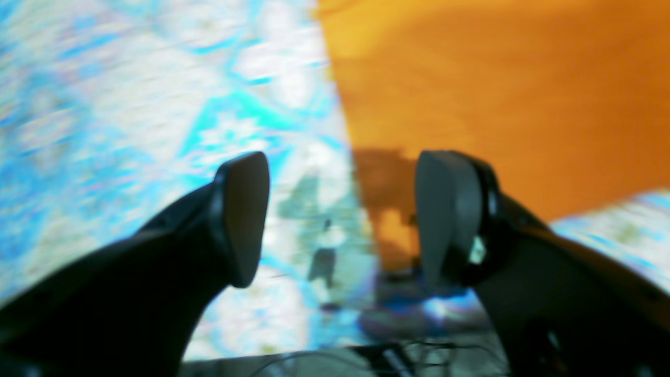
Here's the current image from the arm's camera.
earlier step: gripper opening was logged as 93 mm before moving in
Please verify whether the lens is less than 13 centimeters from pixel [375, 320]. nope
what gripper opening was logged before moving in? the gripper opening was logged as 93 mm.
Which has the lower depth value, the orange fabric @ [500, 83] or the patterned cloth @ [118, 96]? The orange fabric, I think.
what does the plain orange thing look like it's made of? fabric, probably cloth
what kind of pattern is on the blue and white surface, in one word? floral
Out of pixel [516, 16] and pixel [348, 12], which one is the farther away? Pixel [348, 12].
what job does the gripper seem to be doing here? handling or folding cloth
